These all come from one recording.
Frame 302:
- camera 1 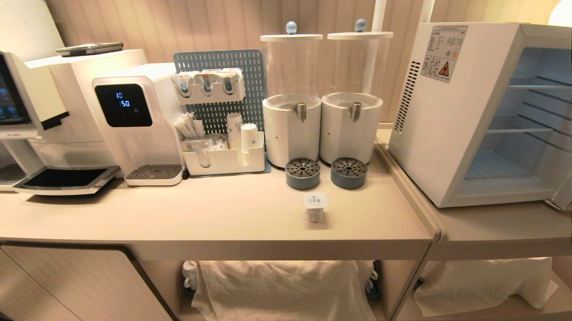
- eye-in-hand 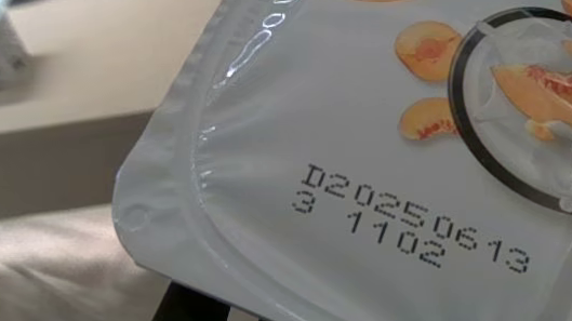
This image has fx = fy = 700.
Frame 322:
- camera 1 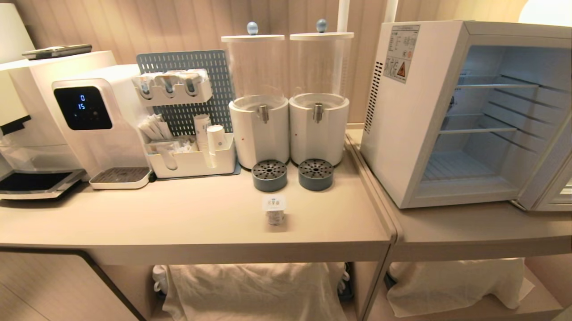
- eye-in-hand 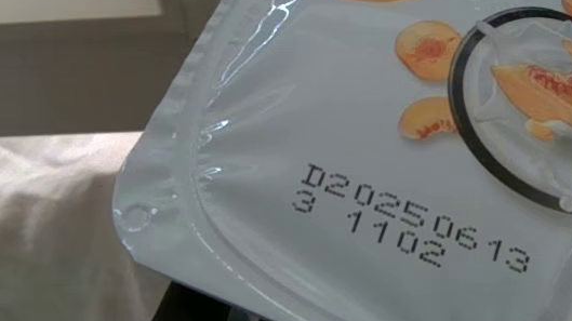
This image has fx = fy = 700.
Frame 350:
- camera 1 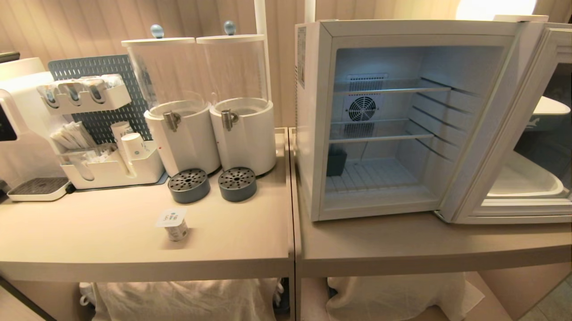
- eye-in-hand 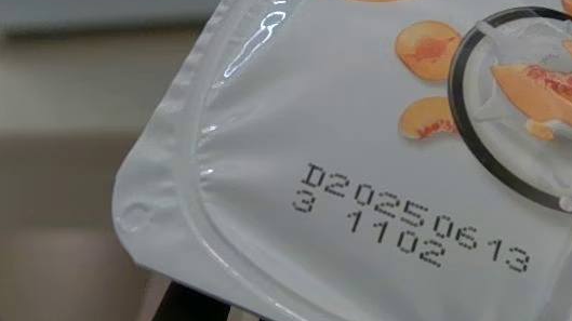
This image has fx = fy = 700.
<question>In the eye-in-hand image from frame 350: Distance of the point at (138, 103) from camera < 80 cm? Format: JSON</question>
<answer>{"result": true}</answer>
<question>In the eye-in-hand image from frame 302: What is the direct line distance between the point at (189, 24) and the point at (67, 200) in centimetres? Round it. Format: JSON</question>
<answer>{"result_cm": 18}</answer>
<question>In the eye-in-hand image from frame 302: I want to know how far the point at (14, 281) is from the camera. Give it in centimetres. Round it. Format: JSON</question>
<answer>{"result_cm": 91}</answer>
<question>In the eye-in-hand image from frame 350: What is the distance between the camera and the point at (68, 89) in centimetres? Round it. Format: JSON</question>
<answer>{"result_cm": 49}</answer>
